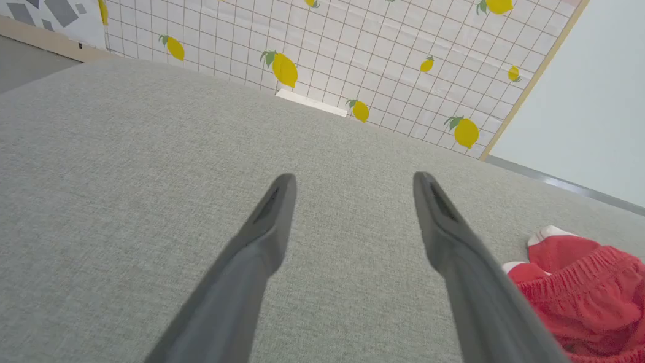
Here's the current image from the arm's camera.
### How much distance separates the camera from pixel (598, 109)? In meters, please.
It's 0.939m away.

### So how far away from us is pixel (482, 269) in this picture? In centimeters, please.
7.2cm or so.

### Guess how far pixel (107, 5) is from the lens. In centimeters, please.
About 86.0cm from the camera.

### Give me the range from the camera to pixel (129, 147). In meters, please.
The depth is 0.267m.

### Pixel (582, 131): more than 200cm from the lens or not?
No.

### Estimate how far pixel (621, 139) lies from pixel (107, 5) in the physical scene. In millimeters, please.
That's roughly 1751mm.

